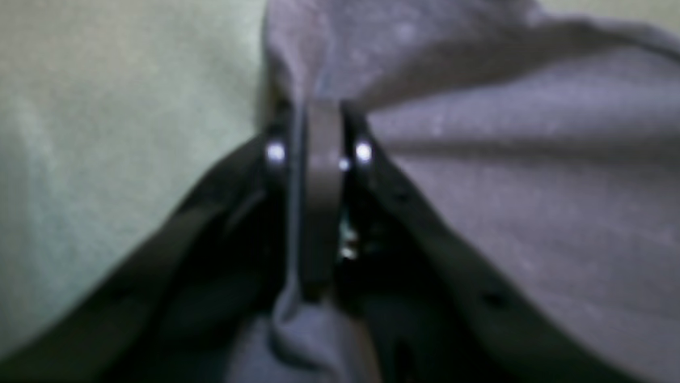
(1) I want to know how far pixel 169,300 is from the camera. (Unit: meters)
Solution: around 0.062 m
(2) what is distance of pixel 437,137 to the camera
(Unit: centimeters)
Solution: around 13.1 cm
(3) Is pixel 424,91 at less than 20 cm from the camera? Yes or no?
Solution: yes
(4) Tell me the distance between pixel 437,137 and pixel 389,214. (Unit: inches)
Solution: around 2.2 in
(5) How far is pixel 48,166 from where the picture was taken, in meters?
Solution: around 0.113 m
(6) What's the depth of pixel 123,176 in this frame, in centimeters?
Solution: around 11.5 cm
